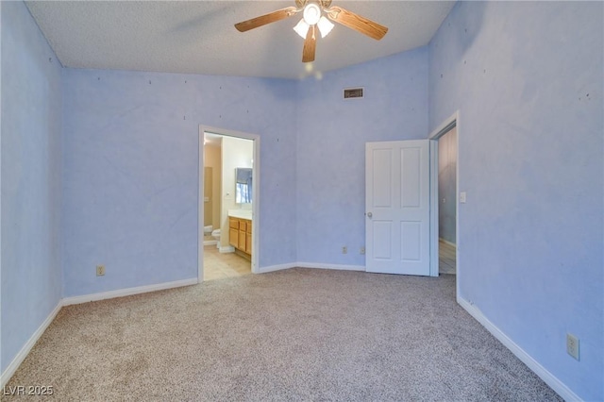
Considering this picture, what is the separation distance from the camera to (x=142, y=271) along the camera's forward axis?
10.9 feet

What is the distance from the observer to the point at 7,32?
1826mm

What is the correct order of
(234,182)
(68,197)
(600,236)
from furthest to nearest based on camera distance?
(234,182), (68,197), (600,236)

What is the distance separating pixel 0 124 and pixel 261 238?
2.91 metres

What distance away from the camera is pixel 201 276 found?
3664 millimetres

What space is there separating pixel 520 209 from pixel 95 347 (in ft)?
10.5

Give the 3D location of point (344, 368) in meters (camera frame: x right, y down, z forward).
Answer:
(0.28, 1.08, 1.80)

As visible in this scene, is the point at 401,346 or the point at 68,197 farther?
the point at 68,197

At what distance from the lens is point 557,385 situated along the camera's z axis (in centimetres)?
158

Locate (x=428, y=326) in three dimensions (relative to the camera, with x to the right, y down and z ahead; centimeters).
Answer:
(108, 108, 238)

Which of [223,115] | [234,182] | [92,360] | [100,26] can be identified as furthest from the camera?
[234,182]

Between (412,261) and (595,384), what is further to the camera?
(412,261)

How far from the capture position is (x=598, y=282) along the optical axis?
134 centimetres

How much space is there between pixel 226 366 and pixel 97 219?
2361 mm

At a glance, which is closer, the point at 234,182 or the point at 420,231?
the point at 420,231

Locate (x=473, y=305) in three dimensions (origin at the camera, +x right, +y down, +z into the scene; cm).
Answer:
(160, 98, 261)

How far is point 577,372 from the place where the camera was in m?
1.46

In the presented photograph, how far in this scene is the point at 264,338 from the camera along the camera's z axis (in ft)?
7.16

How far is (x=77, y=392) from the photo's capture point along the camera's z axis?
159 cm

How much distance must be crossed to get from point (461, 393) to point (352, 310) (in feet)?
3.98

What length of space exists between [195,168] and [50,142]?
4.64 ft

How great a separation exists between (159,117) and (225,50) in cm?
114

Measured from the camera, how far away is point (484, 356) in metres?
1.94
